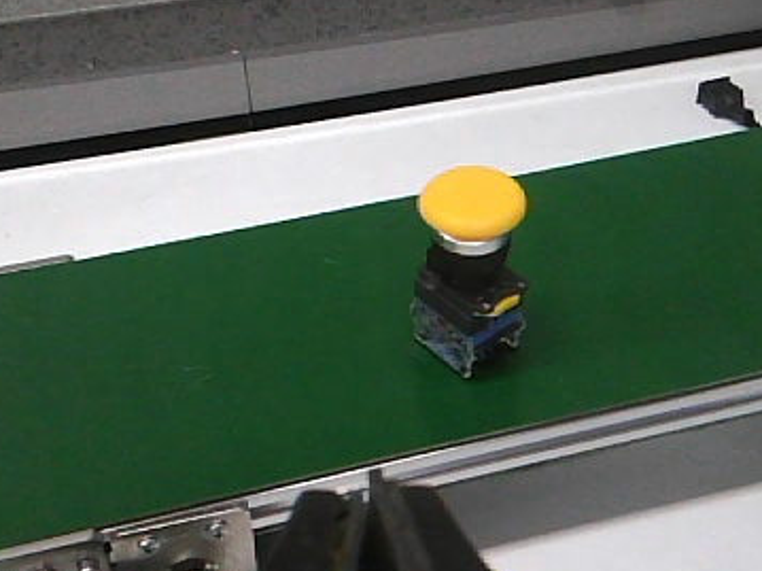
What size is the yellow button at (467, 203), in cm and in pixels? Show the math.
Physical size ≈ 3.7 cm
Edges: (419, 203), (525, 203)
Size in the image = 525 - 419 = 106 px
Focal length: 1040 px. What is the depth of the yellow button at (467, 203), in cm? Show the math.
Depth = focal length · physical size / size in the image = 1040 · 3.7 / 106 = 36.3 cm
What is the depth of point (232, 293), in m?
0.449
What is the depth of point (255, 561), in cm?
39.7
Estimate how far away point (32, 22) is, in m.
0.576
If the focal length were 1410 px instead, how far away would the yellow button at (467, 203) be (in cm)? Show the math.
Depth = focal length · physical size / size in the image = 1410 · 3.7 / 106 = 49.2 cm
